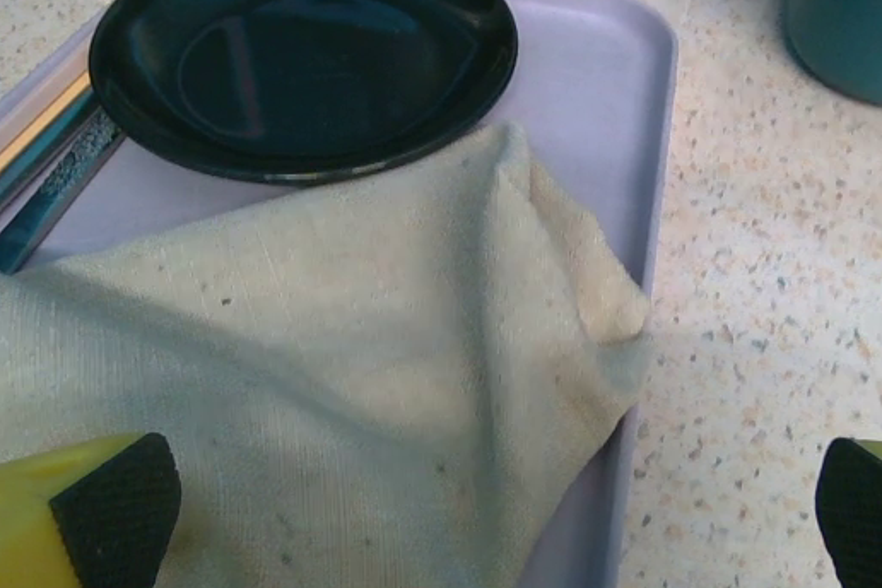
If the wrist turned the camera away from the lilac tray located at x=600, y=111, would it be turning left or right? left
In a top-bottom mirrored copy of this photo, which side shows the lilac tray located at x=600, y=111, right or left? right
If this photo were printed on thin paper and viewed from the back against a light, which side would the black round dish located at x=301, y=52 be on, left or right? right
To centre the black round dish located at x=301, y=52 in the frame, would a left or right pan of the camera help? left
